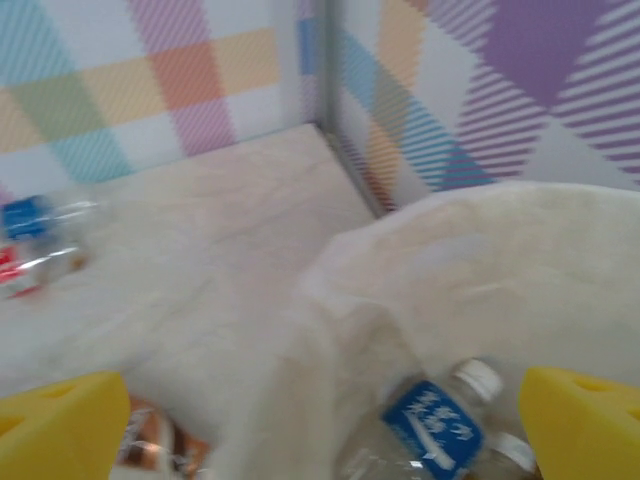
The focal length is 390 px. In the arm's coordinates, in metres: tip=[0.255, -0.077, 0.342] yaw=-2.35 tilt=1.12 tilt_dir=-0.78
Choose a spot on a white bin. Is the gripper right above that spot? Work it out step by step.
White bin: pixel (450, 260)
Spot straight below the gripper: below the picture
Gap right in the picture ≈ 0.068 m
Gap up in the picture ≈ 0.089 m
Picture right, in the arm's axes = (cos(yaw), sin(yaw)) = (cos(-2.35), sin(-2.35)) = (-0.703, -0.711)
Picture up, in the arm's axes = (-sin(yaw), cos(yaw)) = (0.711, -0.703)
Move = gap right × picture right + gap up × picture up = 0.068 × (-0.703, -0.711) + 0.089 × (0.711, -0.703) = (0.015, -0.111) m
Target = tip + move = (0.255, -0.077) + (0.015, -0.111) = (0.270, -0.188) m
Length of the move = √(0.015² + (-0.111)²) = 0.112 m
Lined up (within 0.02 m)? 0.112 ≥ 0.02, so no
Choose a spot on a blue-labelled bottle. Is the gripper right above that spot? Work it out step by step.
Blue-labelled bottle: pixel (430, 425)
Spot straight below the gripper: below the picture
Gap right in the picture ≈ 0.077 m
Gap up in the picture ≈ 0.038 m
Picture right, in the arm's axes = (cos(yaw), sin(yaw)) = (cos(-2.35), sin(-2.35)) = (-0.703, -0.711)
Picture up, in the arm's axes = (-sin(yaw), cos(yaw)) = (0.711, -0.703)
Move = gap right × picture right + gap up × picture up = 0.077 × (-0.703, -0.711) + 0.038 × (0.711, -0.703) = (-0.027, -0.081) m
Target = tip + move = (0.255, -0.077) + (-0.027, -0.081) = (0.228, -0.158) m
Length of the move = √((-0.027)² + (-0.081)²) = 0.085 m
Lined up (within 0.02 m)? 0.085 ≥ 0.02, so no
